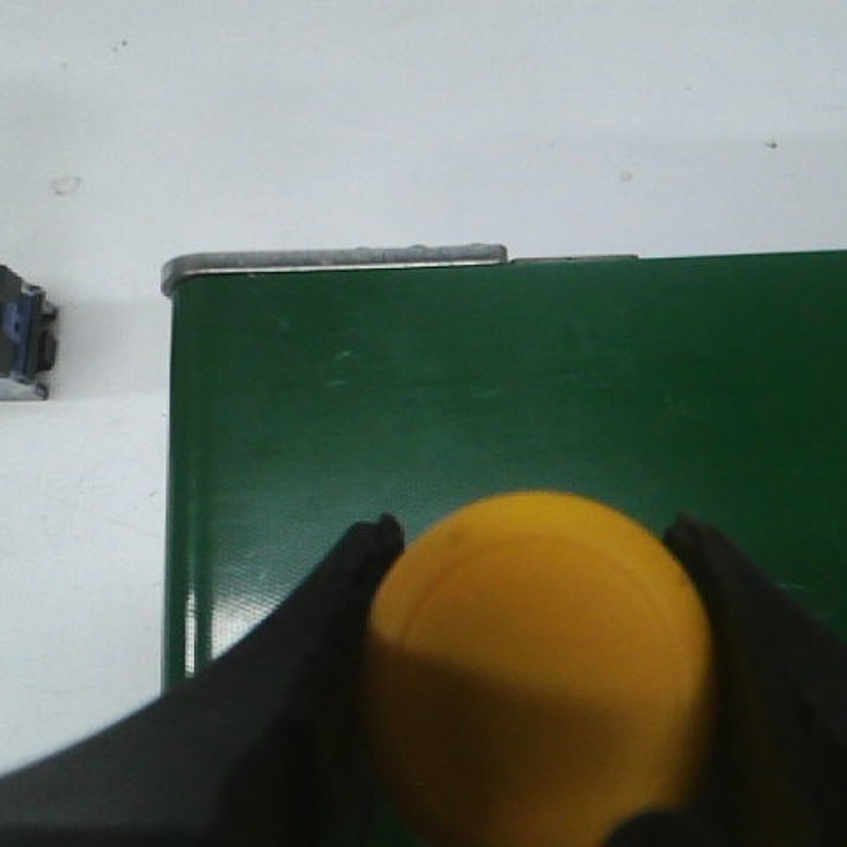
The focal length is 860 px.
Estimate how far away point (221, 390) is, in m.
0.194
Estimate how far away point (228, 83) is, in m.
0.294
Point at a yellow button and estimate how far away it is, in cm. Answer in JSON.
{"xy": [539, 692], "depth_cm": 9.7}
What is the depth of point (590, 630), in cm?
9.9
